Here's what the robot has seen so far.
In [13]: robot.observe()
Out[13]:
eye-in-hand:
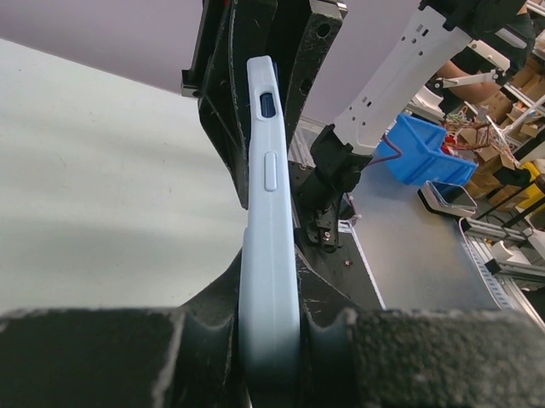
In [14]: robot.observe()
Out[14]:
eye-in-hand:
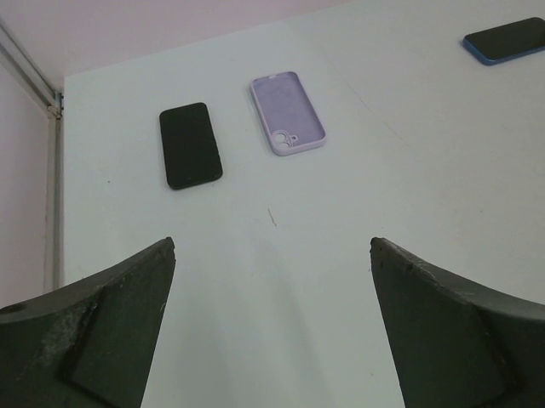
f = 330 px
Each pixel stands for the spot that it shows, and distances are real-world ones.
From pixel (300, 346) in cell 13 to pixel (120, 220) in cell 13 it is 39.7 centimeters.
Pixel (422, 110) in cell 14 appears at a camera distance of 46.8 centimeters.
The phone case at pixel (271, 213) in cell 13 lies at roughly 9.2 centimeters from the camera.
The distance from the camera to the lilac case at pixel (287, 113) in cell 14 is 47.4 centimeters.
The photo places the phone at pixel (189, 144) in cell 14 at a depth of 45.1 centimeters.
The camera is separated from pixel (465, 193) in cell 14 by 39.2 centimeters.
